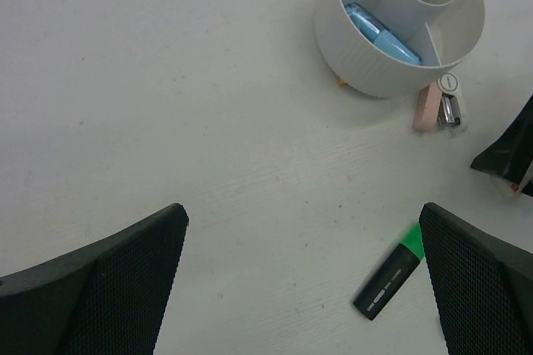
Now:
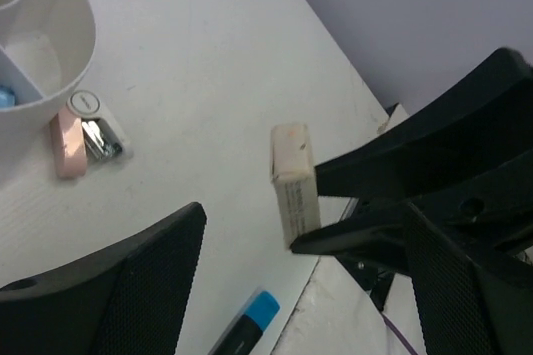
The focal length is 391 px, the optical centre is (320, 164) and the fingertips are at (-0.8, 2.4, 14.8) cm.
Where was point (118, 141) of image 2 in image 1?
[460, 116]
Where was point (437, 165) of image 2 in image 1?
out of view
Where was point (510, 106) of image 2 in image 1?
out of view
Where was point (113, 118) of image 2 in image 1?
[462, 98]
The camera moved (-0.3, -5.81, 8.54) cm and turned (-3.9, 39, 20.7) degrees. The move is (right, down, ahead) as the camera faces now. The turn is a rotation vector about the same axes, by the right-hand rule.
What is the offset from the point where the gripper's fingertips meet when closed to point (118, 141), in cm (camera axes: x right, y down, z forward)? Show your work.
In image 1: (460, 116)
Lens distortion: small
Without the rotation = (460, 116) rotated by (3.9, -39, -20.7) degrees = (156, 90)
Parallax in y = 90 - 141 = -51 px
Pixels from centre = 90 - 164 = -74 px
Depth = (focal length · move down - pixels from centre · move ahead) / parallax = (391 · (-5.81) - (-74) · 8.54) / (-51) = (-2271.71 - (-631.96)) / (-51) = -1639.75 / (-51) = 32.2 cm
Right of the camera ≈ -16.8 cm
Down from the camera ≈ -1.9 cm
Offset = (right, down, depth) - fingertips = (-16.8, -1.9, 32.2) - (-0.8, 2.4, 14.8) = (-16.0, -4.3, 17.4) cm
Is that point where the fingertips would close? no
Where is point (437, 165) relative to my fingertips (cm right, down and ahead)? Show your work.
In image 1: out of view, so can't triangulate
Estimated depth ≈ 19.3 cm
Right of the camera = (x - centre x) · depth / focal length = (437 - 320) · 19.3 / 391 = 5.8 cm
Down from the camera = (y - centre y) · depth / focal length = (165 - 164) · 19.3 / 391 = 0.0 cm
Offset = (right, down, depth) - fingertips = (5.8, 0.0, 19.3) - (-0.8, 2.4, 14.8) = (6.6, -2.4, 4.5) cm
Is that point where the fingertips would close? no
